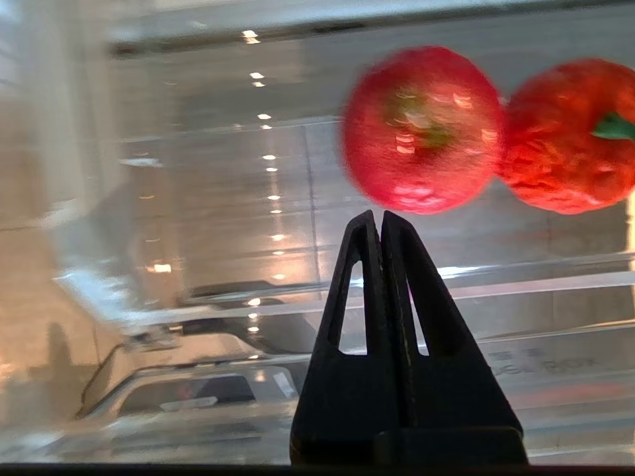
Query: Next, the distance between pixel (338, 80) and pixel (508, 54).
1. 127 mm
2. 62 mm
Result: 1.
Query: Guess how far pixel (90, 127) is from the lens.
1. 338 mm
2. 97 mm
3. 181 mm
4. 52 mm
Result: 1.
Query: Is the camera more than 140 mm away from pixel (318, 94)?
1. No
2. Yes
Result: 2.
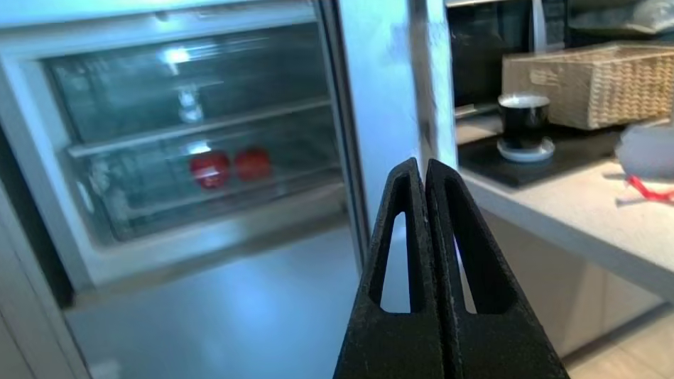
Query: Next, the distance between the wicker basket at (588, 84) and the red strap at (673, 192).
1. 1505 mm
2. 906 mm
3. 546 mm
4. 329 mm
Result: 4.
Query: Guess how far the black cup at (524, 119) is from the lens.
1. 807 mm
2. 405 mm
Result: 1.
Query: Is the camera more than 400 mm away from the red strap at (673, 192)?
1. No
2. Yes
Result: 2.
